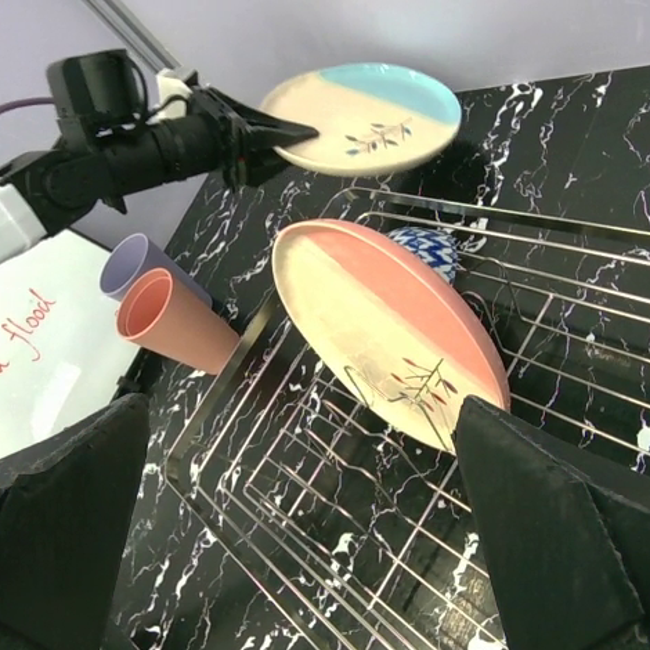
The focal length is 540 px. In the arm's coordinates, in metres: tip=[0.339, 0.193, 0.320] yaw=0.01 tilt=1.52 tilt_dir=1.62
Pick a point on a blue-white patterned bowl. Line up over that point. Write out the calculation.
Blue-white patterned bowl: at (430, 245)
Where the gripper would land: (565, 593)
Gap right in the picture ≈ -0.010 m
Gap up in the picture ≈ 0.235 m
Picture right, in the arm's axes = (cos(yaw), sin(yaw)) = (cos(0.01), sin(0.01)) = (1.000, 0.010)
Picture up, in the arm's axes = (-sin(yaw), cos(yaw)) = (-0.010, 1.000)
Move = gap right × picture right + gap up × picture up = -0.010 × (1.000, 0.010) + 0.235 × (-0.010, 1.000) = (-0.012, 0.235) m
Target = tip + move = (0.339, 0.193) + (-0.012, 0.235) = (0.327, 0.428) m
Length of the move = √((-0.012)² + 0.235²) = 0.235 m
Already lined up (within 0.02 m)? 0.235 ≥ 0.02, so no
